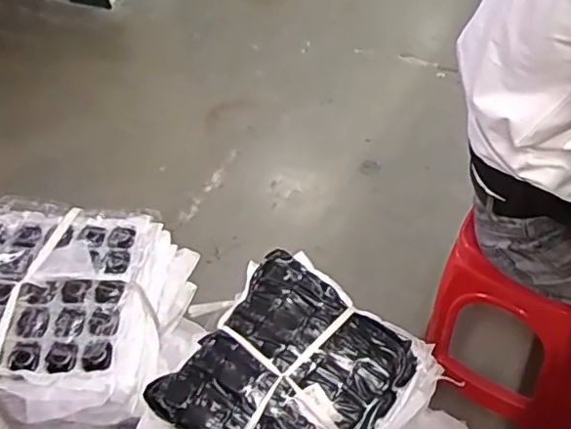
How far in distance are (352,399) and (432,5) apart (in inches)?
74.41

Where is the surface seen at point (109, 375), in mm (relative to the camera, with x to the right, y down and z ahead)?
(-245, 235, 913)

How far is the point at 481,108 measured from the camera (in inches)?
27.73

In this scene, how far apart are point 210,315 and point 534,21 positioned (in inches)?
31.47

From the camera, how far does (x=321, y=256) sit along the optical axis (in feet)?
5.066

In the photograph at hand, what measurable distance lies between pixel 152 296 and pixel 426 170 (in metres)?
0.905

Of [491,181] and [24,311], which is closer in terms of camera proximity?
[491,181]

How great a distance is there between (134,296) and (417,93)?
116.9 cm

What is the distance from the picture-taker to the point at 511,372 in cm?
114.9

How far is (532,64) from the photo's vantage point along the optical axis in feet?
2.070

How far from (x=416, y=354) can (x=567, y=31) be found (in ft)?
1.499

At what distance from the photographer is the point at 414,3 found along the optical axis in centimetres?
233.5

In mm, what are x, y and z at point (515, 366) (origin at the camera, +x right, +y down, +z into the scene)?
(475, 314, 1160)

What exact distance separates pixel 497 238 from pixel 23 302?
718 mm

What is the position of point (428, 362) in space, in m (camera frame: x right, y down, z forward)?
(0.203, 0.208, 0.815)

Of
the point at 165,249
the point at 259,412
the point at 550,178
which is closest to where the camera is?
the point at 550,178

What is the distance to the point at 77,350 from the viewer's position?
94.5cm

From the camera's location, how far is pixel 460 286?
3.259 feet

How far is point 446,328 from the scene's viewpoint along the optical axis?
3.454ft

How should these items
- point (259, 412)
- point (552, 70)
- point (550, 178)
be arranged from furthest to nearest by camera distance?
1. point (259, 412)
2. point (550, 178)
3. point (552, 70)

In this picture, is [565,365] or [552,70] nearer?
[552,70]

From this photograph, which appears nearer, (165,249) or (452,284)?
(452,284)

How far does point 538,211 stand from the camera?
71.5cm
